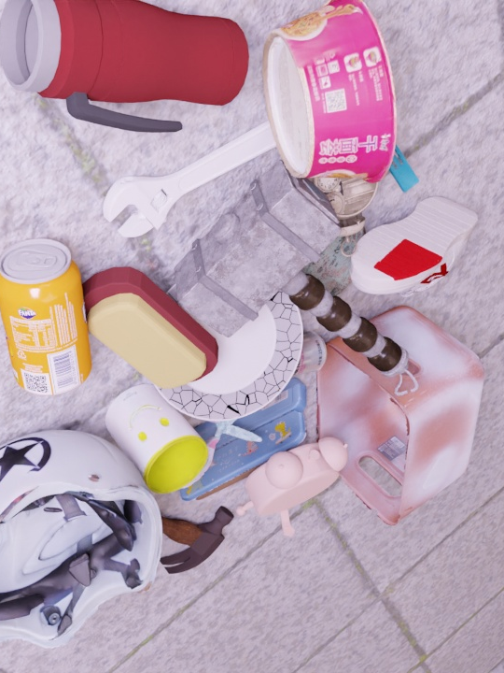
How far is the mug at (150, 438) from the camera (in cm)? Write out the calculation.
Edges: (123, 391), (191, 483)
Real size parallel to the image plane ≈ 13.3 cm
Apparent size = √((191 - 123)² + (483 - 391)²) = 114 px
Focal length ≈ 860 px
Distance = focal length × real size / apparent size = 860 × 13.3 / 114 = 100.3 cm
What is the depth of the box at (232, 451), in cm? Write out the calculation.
Edges: (180, 490), (305, 427)
Real size parallel to the image plane ≈ 19.2 cm
Apparent size = √((305 - 180)² + (490 - 427)²) = 140 px
Distance = focal length × real size / apparent size = 860 × 19.2 / 140 = 117.9 cm
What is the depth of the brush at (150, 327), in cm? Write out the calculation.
Edges: (88, 278), (202, 376)
Real size parallel to the image plane ≈ 15.8 cm
Apparent size = √((202 - 88)² + (376 - 278)²) = 150 px
Distance = focal length × real size / apparent size = 860 × 15.8 / 150 = 90.6 cm
